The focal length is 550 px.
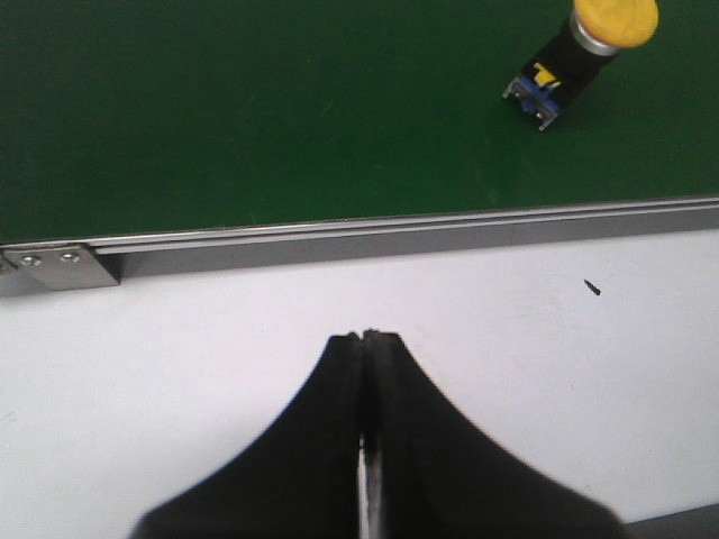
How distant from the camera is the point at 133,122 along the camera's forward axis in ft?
0.85

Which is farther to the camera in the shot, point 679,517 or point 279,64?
point 679,517

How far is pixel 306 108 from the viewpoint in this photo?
278mm

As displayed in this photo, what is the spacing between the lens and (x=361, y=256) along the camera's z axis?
13.07 inches

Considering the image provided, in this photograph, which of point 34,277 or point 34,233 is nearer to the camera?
point 34,233

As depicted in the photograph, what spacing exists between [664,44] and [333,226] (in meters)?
0.23

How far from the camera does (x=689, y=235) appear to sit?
1.234ft

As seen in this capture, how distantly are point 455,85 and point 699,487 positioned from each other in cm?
27.1

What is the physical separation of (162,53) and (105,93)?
0.03 meters

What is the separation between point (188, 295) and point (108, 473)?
0.10 metres

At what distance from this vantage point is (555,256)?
13.91 inches

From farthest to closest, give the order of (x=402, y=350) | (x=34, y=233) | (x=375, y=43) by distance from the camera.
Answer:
(x=375, y=43) → (x=34, y=233) → (x=402, y=350)

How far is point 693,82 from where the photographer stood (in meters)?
0.32

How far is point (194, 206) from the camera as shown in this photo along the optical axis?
253 millimetres

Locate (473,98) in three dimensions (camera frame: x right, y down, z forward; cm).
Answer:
(6.1, -7.9, 29.6)

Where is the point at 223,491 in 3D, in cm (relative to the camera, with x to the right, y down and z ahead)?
(-1.6, 2.8, 6.3)

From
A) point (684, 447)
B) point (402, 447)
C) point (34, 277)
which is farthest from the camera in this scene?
point (684, 447)

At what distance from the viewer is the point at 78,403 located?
0.918ft

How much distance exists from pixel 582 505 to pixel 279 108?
0.24m

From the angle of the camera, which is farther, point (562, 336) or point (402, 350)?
point (562, 336)

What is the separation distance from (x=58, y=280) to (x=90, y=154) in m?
0.07

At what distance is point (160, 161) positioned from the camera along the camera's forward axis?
0.26 meters

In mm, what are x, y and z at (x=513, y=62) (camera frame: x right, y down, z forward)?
(85, -101, 308)
